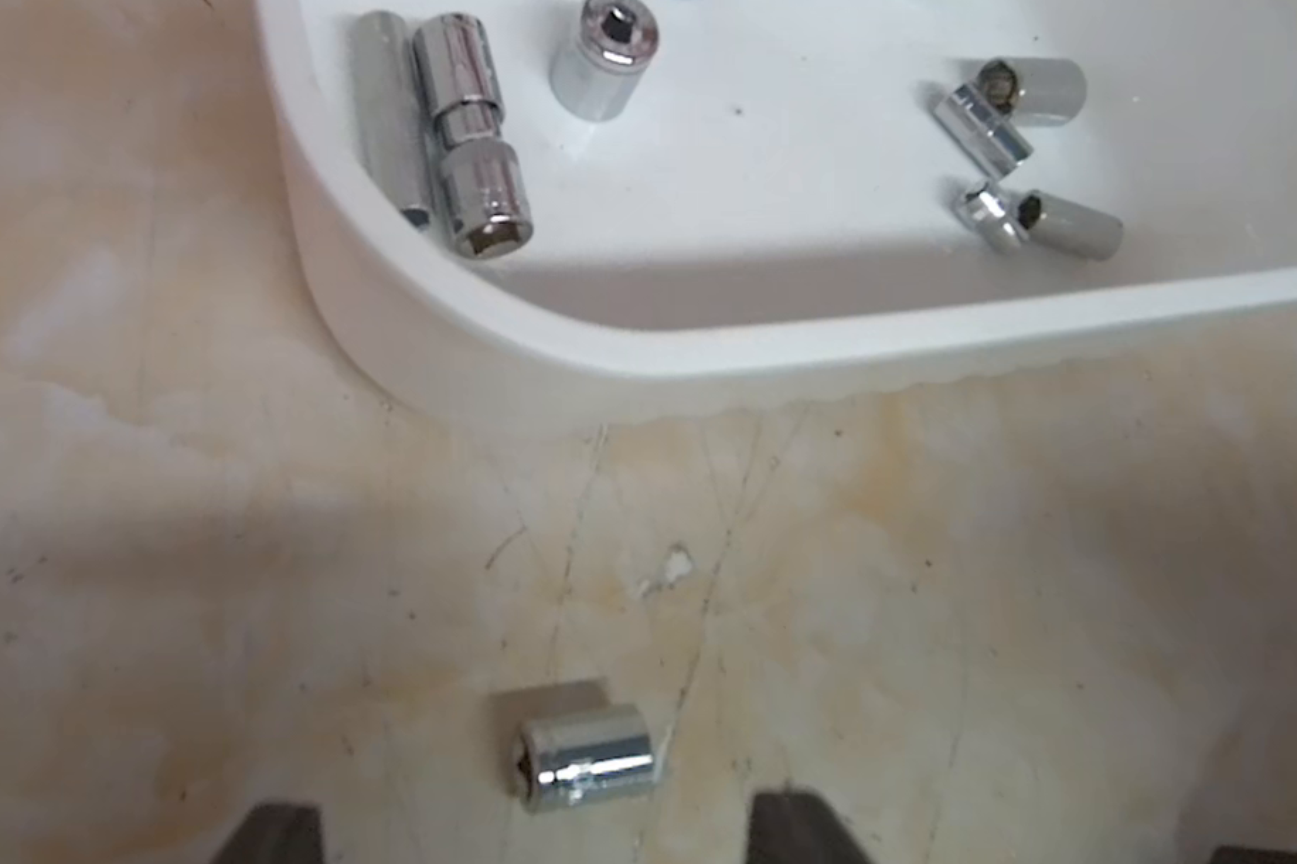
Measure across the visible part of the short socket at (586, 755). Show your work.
Physical size ≈ 2.4 cm
Opposite edges: (513, 773), (653, 739)
Size in the image = √((653 - 513)² + (773 - 739)²) = 144 px
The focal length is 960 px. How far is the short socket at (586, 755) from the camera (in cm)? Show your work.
Depth = focal length · physical size / size in the image = 960 · 2.4 / 144 = 16.0 cm
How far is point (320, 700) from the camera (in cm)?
15.7
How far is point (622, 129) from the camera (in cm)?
22.4
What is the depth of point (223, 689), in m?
0.153
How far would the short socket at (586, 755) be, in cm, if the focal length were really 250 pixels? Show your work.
Depth = focal length · physical size / size in the image = 250 · 2.4 / 144 = 4.2 cm
